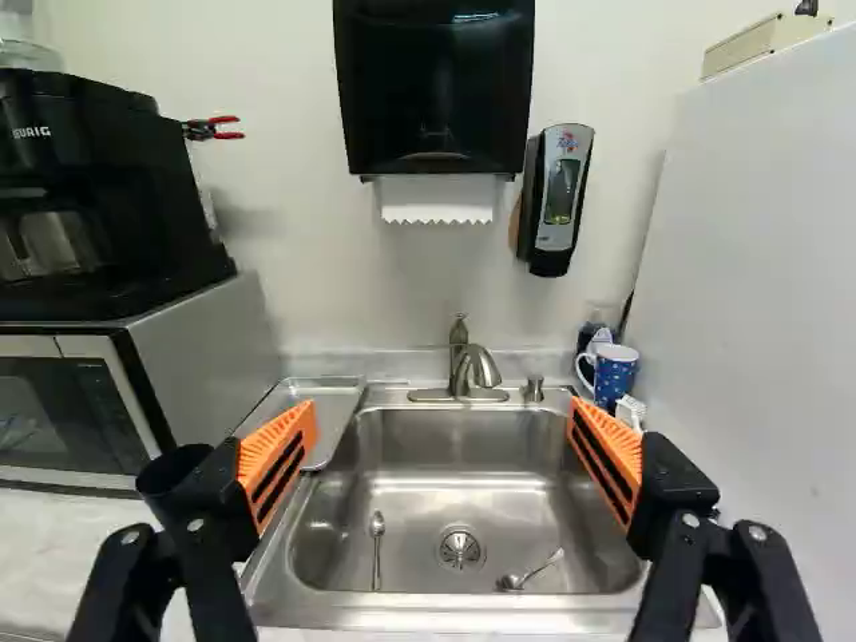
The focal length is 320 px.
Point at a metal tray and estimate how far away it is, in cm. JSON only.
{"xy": [337, 395], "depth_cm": 84.1}
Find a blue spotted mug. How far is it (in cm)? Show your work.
Pixel: (617, 367)
Edges: (595, 367), (632, 385)
Size in the image = sqrt((632 - 595)^2 + (385 - 367)^2) = 41 px
Physical size: about 9.1 cm
Distance = focal length * physical size / size in the image = 320 * 9.1 / 41 = 71.0 cm
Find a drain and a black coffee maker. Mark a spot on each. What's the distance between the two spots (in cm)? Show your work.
Drain: pixel (459, 554), depth: about 68.5 cm
Black coffee maker: pixel (109, 234), depth: about 53.2 cm
Offset in the image plane: about 88.2 cm
Depth offset = 68.5 - 53.2 = 15.3 cm
Straight-line distance = sqrt(offset in the image plane^2 + depth offset^2) = sqrt(88.2^2 + 15.3^2) = 89.5 cm
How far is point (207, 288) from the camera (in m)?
0.619
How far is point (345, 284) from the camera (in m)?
0.829
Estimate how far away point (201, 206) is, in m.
0.614
